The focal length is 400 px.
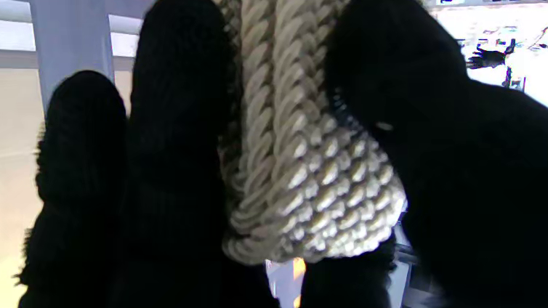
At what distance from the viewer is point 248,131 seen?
0.092 m

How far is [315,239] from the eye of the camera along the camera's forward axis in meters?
0.095

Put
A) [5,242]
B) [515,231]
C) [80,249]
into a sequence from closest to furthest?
1. [515,231]
2. [80,249]
3. [5,242]

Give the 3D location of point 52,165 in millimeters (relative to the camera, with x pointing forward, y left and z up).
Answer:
(88, 53, -3)

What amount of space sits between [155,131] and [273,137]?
27mm

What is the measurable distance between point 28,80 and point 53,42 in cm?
4.8

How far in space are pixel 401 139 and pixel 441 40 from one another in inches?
0.83

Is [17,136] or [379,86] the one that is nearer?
[379,86]

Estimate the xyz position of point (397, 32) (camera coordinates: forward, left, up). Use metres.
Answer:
(0.080, -0.023, 0.023)

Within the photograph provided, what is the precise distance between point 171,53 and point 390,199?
0.206ft

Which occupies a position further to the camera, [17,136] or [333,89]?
[17,136]

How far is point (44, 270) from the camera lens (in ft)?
0.277

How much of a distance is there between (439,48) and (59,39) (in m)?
0.392

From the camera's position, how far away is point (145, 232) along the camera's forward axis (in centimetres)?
7.6

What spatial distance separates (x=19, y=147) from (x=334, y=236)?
1.139 feet

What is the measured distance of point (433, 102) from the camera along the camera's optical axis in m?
0.070

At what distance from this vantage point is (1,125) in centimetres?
32.4

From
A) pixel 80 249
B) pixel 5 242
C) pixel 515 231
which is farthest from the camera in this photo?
pixel 5 242

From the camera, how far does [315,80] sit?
0.090 metres

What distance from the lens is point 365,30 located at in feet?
0.273

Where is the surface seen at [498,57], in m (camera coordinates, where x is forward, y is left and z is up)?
(2.594, -1.339, 0.586)

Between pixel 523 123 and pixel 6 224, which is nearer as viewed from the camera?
pixel 523 123

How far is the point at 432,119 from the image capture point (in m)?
0.069
